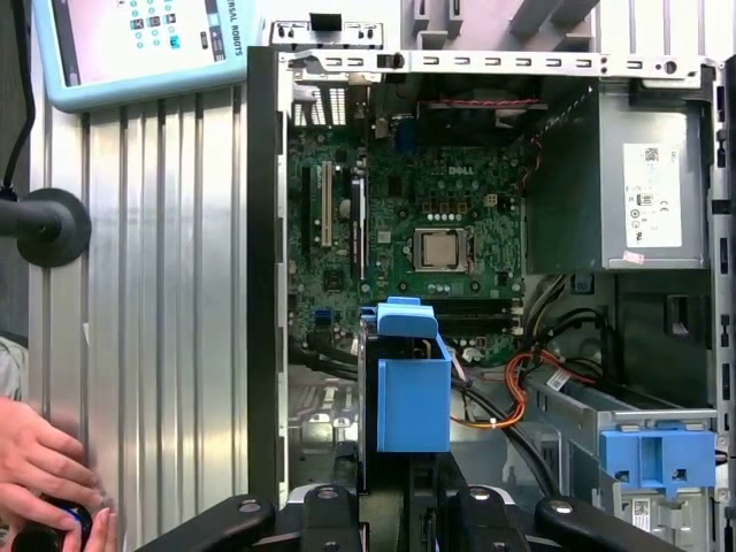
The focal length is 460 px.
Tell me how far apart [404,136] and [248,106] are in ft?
0.570

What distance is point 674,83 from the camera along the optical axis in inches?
12.81

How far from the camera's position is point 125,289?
0.477 metres

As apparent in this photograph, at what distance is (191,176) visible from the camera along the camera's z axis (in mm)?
480

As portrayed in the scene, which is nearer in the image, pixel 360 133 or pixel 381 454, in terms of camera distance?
pixel 381 454

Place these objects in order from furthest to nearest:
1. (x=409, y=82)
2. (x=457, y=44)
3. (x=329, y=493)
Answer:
(x=457, y=44), (x=409, y=82), (x=329, y=493)

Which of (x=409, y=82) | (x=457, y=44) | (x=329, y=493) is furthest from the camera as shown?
(x=457, y=44)

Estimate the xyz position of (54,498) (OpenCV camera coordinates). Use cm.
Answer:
(-30.8, 21.3, 44.2)

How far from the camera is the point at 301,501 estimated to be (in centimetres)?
11.0

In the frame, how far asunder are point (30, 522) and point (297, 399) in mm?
291

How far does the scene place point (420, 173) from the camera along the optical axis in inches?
18.60

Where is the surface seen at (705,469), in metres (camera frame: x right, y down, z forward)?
(0.241, 0.134, 0.321)

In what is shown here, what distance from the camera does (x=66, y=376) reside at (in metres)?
0.472

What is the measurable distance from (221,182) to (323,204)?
11.6 centimetres

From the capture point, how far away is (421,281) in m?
0.469

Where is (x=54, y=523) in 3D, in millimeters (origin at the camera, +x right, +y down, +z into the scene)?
(-295, 228, 424)

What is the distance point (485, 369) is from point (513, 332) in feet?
0.157

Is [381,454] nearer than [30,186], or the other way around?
[381,454]

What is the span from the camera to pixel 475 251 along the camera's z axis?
0.469m

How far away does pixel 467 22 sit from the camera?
48.7 centimetres

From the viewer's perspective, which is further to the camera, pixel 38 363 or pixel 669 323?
pixel 38 363

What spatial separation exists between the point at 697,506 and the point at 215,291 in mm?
455
